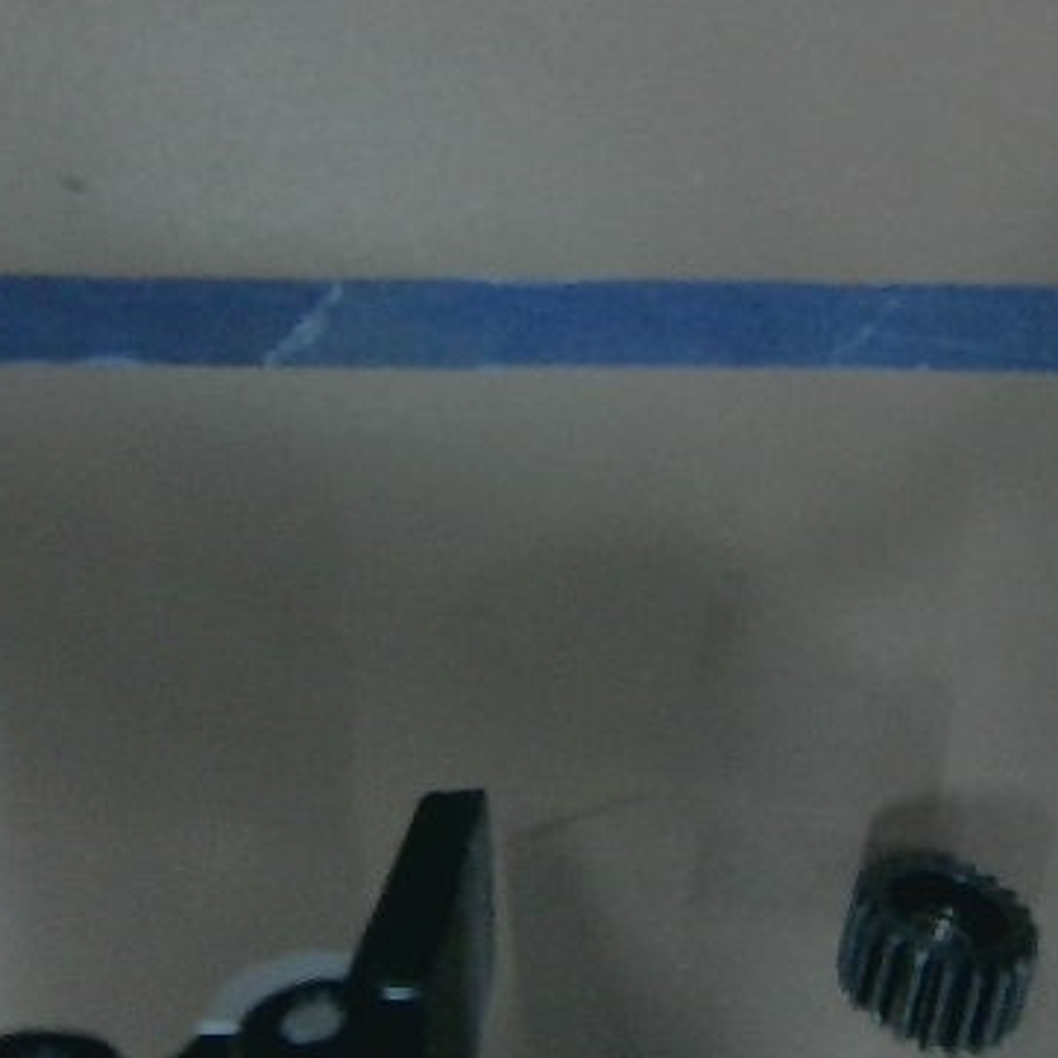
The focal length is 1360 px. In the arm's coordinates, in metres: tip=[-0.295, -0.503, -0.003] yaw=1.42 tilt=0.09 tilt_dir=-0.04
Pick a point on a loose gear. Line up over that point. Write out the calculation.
Loose gear: at (933, 956)
Spot straight below the gripper: (780, 822)
Gap right in the picture: about 0.015 m
Gap up in the picture: about -0.009 m
Picture right, in the arm's axes = (cos(yaw), sin(yaw)) = (cos(1.42), sin(1.42)) = (0.150, 0.989)
Picture up, in the arm's axes = (-sin(yaw), cos(yaw)) = (-0.989, 0.150)
Move = gap right * picture right + gap up * picture up = 0.015 * (0.150, 0.989) + (-0.009) * (-0.989, 0.150) = (0.011, 0.013) m
Goal = tip + move = (-0.295, -0.503) + (0.011, 0.013) = (-0.284, -0.490) m
Length of the move = sqrt(0.011^2 + 0.013^2) = 0.017 m
Already lined up (within 0.02 m)? 0.017 < 0.02, so yes
